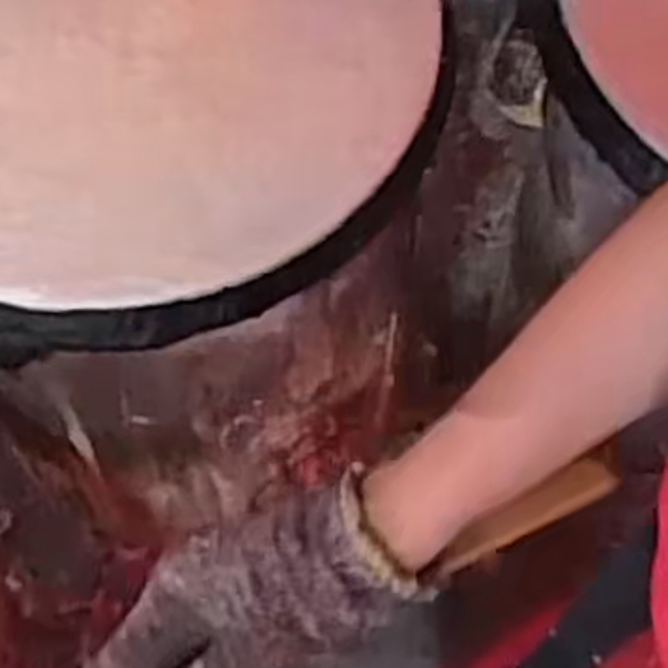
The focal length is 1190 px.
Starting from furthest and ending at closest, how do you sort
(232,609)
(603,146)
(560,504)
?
1. (603,146)
2. (560,504)
3. (232,609)

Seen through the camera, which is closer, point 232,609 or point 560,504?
point 232,609

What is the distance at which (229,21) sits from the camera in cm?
66.8

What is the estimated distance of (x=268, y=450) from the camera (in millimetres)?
848

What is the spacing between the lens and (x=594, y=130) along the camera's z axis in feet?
2.239

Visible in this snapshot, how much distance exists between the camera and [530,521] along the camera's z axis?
1.630 feet

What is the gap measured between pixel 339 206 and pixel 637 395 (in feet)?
0.708

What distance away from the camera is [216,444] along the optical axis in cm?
80.2

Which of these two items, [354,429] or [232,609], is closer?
[232,609]

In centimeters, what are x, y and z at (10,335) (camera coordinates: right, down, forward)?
(-16.8, 0.1, 61.9)

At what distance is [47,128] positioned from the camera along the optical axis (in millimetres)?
638

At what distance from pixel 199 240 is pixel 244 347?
101 mm

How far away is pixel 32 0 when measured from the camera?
0.673 meters

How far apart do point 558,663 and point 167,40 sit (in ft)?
1.257

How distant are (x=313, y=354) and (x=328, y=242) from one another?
0.142 metres

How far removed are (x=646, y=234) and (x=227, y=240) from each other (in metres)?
0.237

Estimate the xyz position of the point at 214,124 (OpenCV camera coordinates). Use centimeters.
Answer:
(-6.5, -11.4, 64.3)

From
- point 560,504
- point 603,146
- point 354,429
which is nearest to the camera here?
point 560,504

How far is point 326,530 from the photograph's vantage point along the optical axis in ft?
1.501

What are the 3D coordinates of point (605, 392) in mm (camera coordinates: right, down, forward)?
(104, 22, 465)

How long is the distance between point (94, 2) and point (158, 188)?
132mm

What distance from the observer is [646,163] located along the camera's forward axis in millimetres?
657
